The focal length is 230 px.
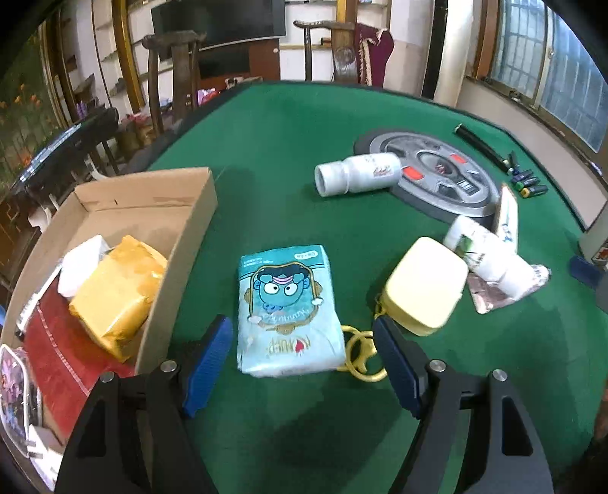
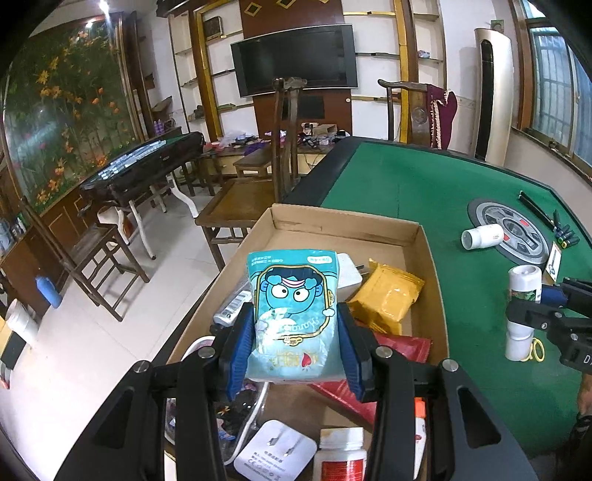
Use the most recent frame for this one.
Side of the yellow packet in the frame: right.
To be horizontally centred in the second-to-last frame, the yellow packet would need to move right.
